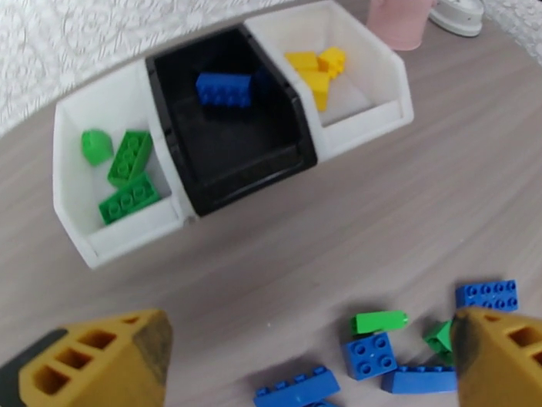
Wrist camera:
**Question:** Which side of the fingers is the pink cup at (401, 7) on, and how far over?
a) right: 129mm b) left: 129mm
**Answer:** a) right: 129mm

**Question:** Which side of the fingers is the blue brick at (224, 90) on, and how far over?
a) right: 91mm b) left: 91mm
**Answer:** b) left: 91mm

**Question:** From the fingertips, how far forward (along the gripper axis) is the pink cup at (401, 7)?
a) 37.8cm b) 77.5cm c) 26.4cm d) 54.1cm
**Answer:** a) 37.8cm

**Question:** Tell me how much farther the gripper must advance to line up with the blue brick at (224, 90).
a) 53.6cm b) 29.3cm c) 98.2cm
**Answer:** b) 29.3cm

